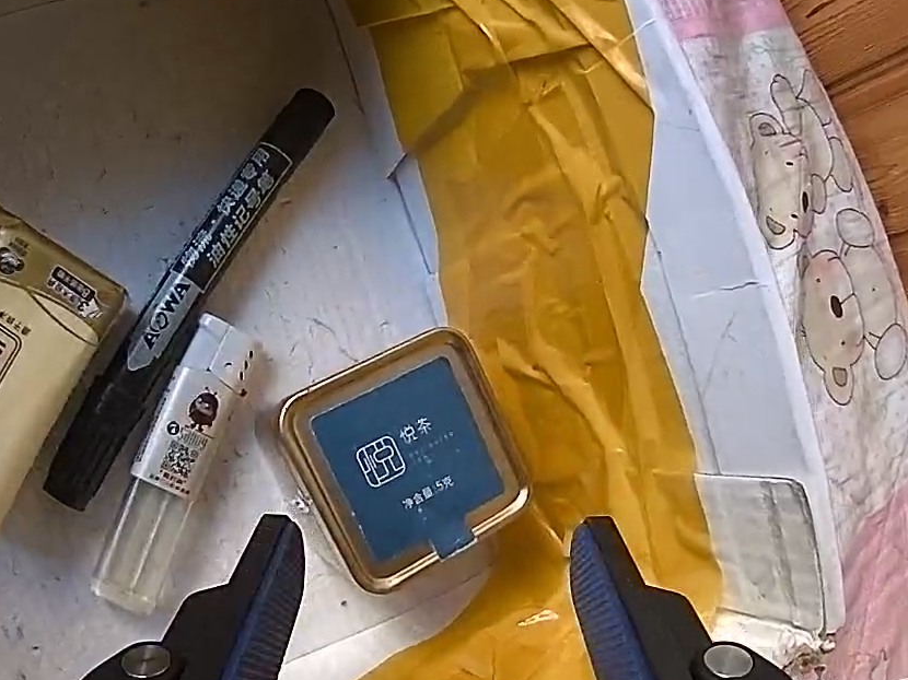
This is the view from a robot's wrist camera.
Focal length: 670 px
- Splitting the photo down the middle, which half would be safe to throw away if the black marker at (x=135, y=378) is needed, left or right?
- right
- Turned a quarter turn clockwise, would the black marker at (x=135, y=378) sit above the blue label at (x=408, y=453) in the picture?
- yes
